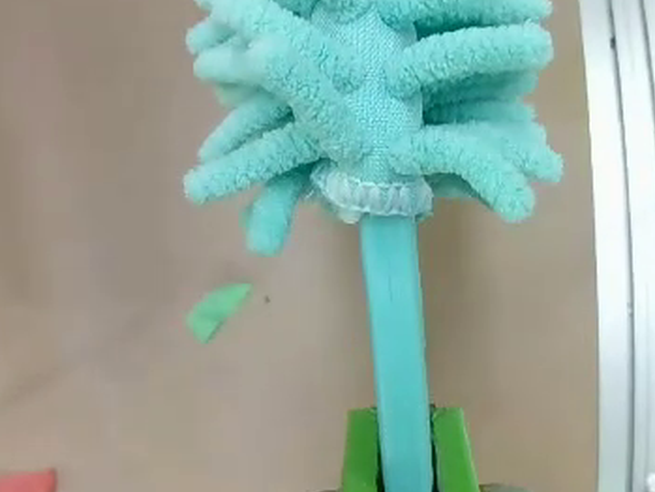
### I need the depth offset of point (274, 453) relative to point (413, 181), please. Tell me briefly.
Point (274, 453) is 260 mm farther back.

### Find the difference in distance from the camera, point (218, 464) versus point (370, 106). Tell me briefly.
by 266 mm

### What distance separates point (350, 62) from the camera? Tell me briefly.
Maybe 95 mm.

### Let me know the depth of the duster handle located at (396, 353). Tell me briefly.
112 mm.

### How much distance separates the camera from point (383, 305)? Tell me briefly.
The depth is 110 mm.

